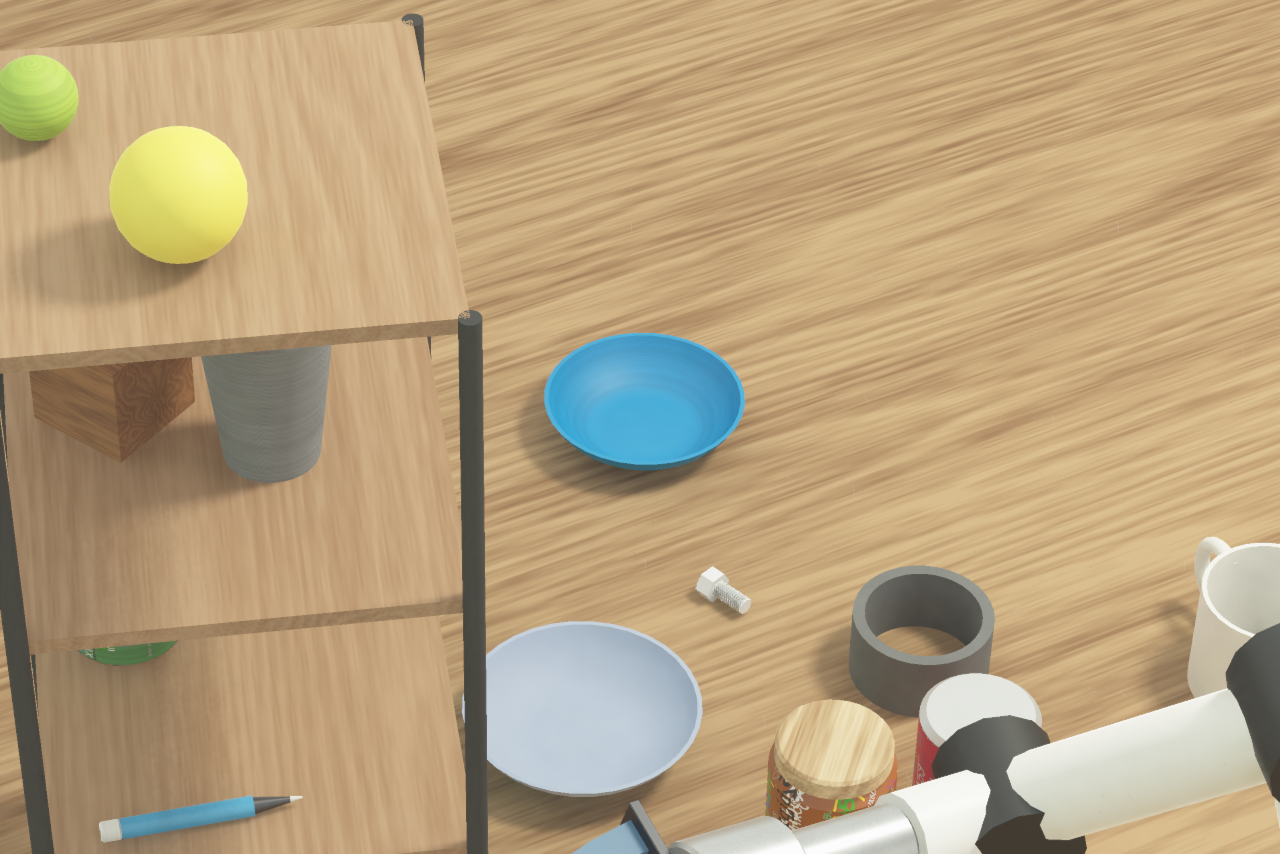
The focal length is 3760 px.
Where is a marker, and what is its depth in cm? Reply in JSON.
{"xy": [189, 816], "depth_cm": 206.0}
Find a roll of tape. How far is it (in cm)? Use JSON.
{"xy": [920, 607], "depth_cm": 246.7}
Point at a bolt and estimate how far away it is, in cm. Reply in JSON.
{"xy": [721, 590], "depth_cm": 248.2}
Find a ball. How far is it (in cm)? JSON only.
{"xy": [37, 98], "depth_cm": 188.0}
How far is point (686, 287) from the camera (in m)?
2.74
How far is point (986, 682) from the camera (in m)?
2.29
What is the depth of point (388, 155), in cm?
190.7
